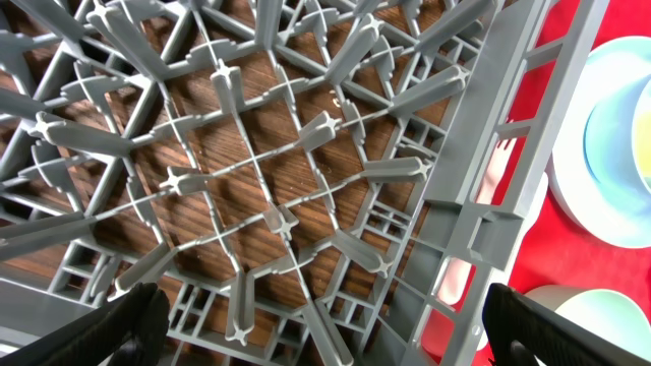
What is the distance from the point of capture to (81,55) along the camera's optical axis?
19.8 centimetres

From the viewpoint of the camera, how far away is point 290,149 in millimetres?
244

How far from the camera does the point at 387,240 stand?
25.6 centimetres

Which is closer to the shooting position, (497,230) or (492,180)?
(497,230)

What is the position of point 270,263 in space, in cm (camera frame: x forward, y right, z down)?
(23.7, -4.0, 5.7)

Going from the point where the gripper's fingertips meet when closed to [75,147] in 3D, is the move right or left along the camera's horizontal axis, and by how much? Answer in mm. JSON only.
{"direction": "left", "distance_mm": 112}

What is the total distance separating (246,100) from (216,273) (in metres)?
0.126

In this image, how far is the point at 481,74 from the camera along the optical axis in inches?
9.55

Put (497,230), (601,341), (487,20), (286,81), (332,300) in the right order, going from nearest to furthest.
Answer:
1. (601,341)
2. (497,230)
3. (286,81)
4. (332,300)
5. (487,20)

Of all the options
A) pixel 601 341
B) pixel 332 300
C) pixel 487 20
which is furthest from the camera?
pixel 487 20

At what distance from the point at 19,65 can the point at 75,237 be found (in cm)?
11.2

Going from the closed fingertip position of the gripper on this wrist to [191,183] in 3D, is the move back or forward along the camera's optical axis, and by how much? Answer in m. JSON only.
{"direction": "forward", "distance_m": 0.061}

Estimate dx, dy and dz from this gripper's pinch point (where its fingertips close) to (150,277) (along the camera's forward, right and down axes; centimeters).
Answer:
(6.4, -8.4, 1.2)

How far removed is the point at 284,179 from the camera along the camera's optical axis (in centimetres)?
24.3

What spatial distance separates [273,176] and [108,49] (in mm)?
129

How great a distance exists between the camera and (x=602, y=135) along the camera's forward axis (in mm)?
272

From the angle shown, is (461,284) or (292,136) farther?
(461,284)

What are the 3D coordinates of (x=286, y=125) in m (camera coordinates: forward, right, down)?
(0.242, -0.029, -0.043)

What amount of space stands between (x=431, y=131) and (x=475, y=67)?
0.061 metres

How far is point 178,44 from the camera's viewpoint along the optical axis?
0.216 meters

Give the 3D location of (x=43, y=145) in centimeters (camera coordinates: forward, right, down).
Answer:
(18.8, -16.2, -2.2)

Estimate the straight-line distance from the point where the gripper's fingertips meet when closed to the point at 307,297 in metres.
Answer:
0.140

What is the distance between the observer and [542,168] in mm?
172

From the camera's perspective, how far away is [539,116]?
0.582 ft

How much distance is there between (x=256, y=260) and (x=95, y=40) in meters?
0.175

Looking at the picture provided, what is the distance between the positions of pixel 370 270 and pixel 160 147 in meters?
0.164

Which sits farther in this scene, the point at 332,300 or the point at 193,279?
the point at 332,300
